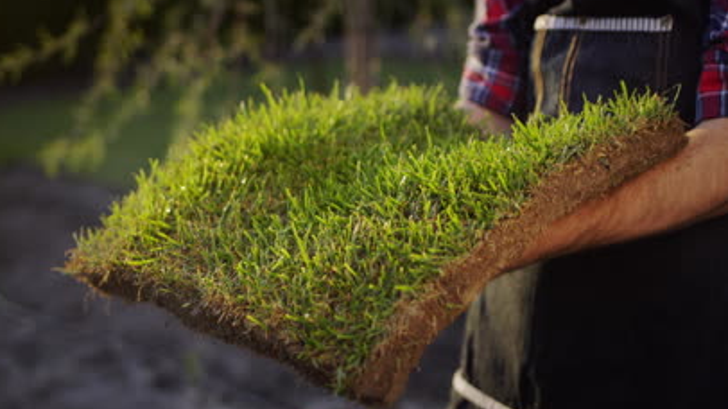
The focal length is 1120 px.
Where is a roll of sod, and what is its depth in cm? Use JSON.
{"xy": [357, 221], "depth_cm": 95.4}
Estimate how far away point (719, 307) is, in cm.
104.1
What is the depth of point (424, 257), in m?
0.897
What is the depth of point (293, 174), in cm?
109.2
